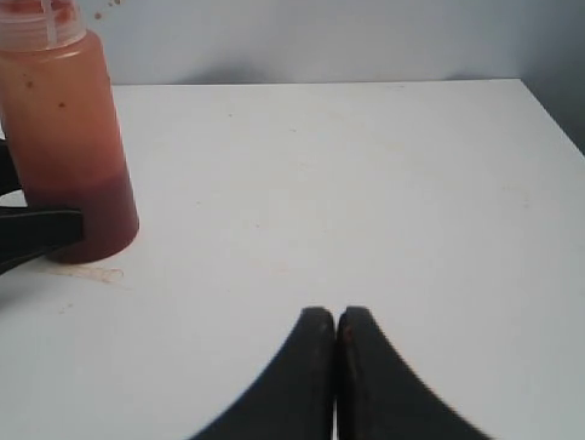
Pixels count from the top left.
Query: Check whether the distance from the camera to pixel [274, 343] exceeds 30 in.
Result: Nope.
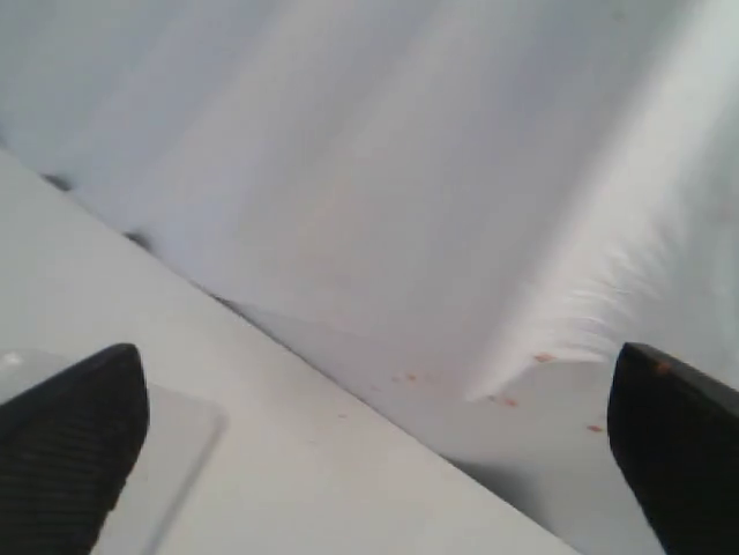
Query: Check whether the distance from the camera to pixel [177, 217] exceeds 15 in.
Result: Yep.
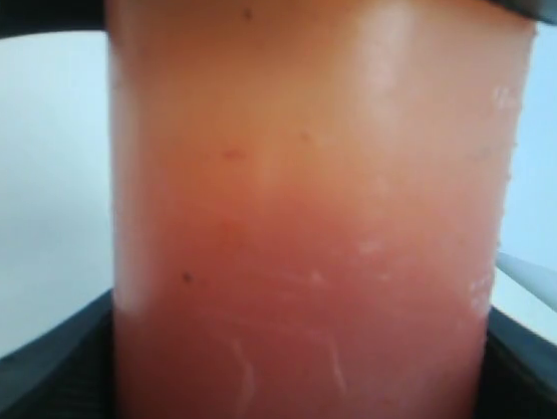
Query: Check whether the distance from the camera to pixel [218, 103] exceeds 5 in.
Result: Nope.
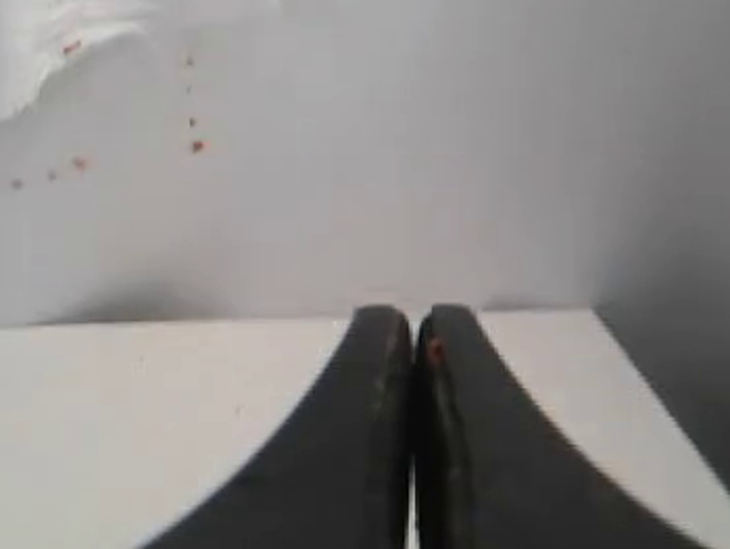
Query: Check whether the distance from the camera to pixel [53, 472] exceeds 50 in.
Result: Nope.
